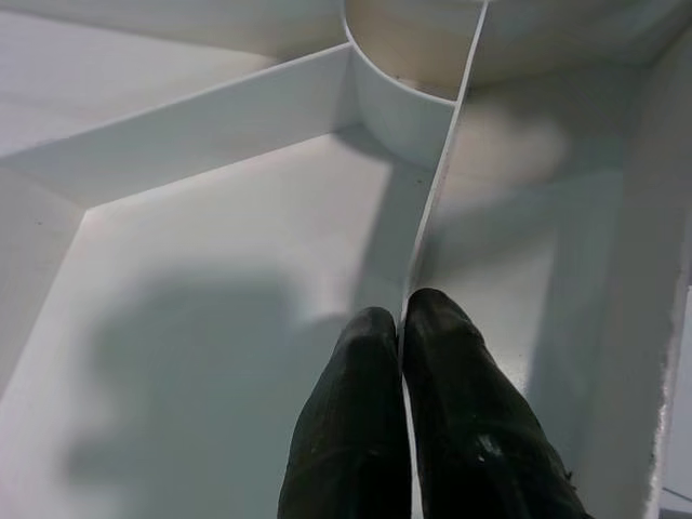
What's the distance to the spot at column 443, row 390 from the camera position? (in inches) 2.7 inches.
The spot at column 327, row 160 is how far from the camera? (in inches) 7.9 inches.
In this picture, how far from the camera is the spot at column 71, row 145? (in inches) 8.2 inches.
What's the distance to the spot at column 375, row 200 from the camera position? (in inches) 7.4 inches.
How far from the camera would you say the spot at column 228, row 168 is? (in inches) 8.5 inches.
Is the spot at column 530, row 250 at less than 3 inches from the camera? No.
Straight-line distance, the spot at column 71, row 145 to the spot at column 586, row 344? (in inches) 9.1 inches.
